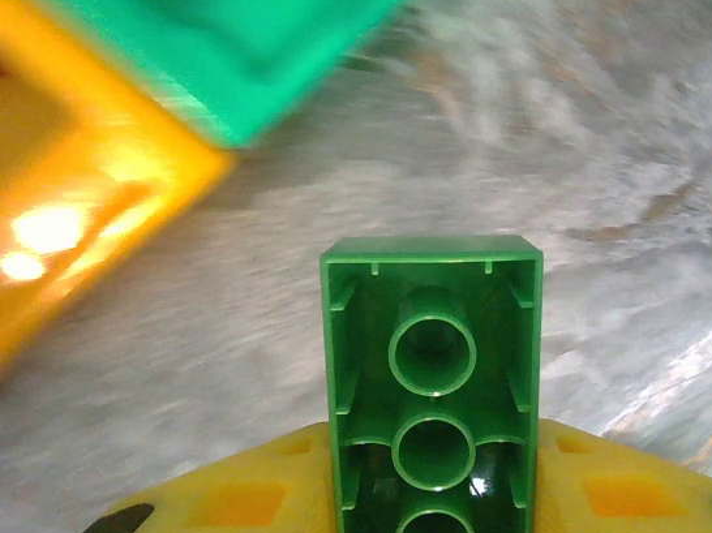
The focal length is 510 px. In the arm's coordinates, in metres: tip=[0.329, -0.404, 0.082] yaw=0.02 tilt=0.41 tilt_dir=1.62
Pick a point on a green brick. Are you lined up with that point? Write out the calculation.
Green brick: at (433, 402)
Where the gripper would land: (430, 451)
Error right in the picture ≈ 0.000 m
Error up in the picture ≈ 0.012 m
Picture right, in the arm's axes = (cos(yaw), sin(yaw)) = (cos(0.02), sin(0.02)) = (1.000, 0.020)
Picture up, in the arm's axes = (-sin(yaw), cos(yaw)) = (-0.020, 1.000)
Move = error right · picture right + error up · picture up = 0.000 · (1.000, 0.020) + 0.012 · (-0.020, 1.000) = (0.000, 0.012) m
Target = tip + move = (0.329, -0.404) + (0.000, 0.012) = (0.329, -0.392) m
Length of the move = √(0.000² + 0.012²) = 0.012 m
Lined up (within 0.02 m)? 0.012 < 0.02, so yes
